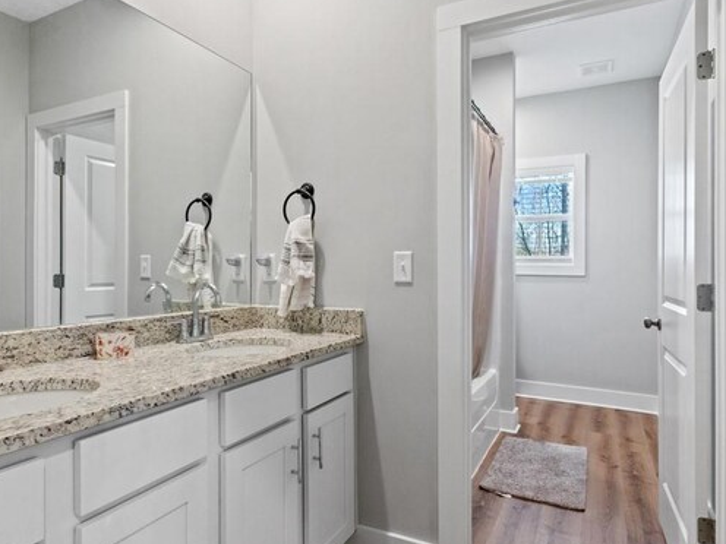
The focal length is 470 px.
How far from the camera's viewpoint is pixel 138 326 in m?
1.64

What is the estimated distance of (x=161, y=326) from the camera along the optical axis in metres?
1.72

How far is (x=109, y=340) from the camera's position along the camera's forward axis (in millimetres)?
1432

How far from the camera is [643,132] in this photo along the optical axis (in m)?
3.61

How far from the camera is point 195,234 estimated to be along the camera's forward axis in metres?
1.90

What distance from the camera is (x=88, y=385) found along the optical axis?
1.16 meters

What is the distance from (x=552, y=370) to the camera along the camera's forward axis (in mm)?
3968

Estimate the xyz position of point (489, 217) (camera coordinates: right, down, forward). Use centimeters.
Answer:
(86, -38, 319)

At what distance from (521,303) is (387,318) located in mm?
2650

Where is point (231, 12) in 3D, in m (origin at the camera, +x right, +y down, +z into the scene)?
(-0.57, -1.13, 2.01)

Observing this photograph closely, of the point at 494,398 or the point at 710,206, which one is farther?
the point at 494,398

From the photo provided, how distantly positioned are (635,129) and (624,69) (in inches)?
19.0

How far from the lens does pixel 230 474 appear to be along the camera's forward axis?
1.23 meters

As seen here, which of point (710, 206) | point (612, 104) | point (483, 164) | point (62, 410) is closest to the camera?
point (62, 410)

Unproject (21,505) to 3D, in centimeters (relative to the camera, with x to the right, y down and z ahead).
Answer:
(-58, 40, 79)

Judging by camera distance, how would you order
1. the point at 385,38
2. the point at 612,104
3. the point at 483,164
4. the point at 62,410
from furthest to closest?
the point at 612,104 → the point at 483,164 → the point at 385,38 → the point at 62,410

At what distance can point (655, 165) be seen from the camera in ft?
11.7

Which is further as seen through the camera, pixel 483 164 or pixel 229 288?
pixel 483 164

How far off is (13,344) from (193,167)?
93cm

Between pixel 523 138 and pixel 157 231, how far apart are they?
340 cm

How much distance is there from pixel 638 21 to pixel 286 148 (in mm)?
2275

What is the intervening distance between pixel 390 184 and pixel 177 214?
851 millimetres

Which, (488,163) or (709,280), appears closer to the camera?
(709,280)
